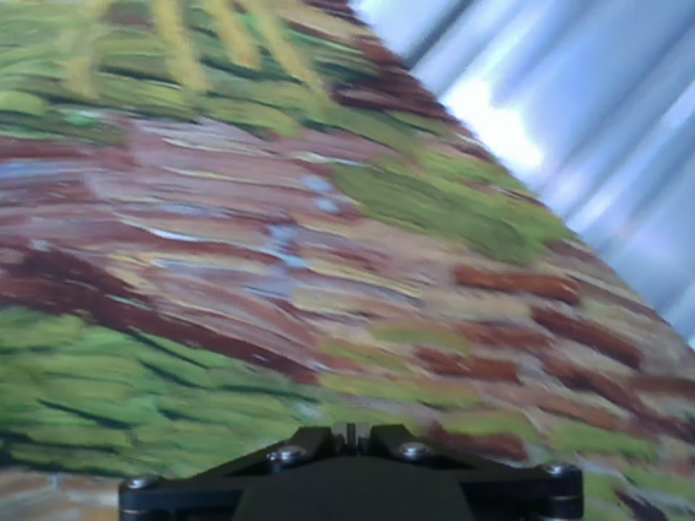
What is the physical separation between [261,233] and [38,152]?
0.100 metres

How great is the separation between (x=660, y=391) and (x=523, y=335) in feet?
0.220

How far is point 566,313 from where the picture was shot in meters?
0.289

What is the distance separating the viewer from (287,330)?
28.7cm

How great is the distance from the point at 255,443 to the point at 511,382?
0.381 feet

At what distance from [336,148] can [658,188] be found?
0.473 feet

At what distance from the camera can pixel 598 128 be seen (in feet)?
0.944

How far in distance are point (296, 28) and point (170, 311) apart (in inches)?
5.29

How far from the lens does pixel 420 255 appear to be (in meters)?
0.287

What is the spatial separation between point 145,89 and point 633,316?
0.772ft

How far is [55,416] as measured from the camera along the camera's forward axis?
0.940ft

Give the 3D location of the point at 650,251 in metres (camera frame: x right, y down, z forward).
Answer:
(0.135, -0.004, 0.290)

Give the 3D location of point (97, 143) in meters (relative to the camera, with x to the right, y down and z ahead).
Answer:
(-0.107, -0.050, 0.283)

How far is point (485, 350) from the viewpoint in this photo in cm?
28.9

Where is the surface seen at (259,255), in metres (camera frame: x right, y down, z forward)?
(-0.038, -0.002, 0.286)

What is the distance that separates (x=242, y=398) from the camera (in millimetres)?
288

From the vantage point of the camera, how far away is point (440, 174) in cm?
28.6

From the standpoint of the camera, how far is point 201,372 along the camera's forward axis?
0.942 ft
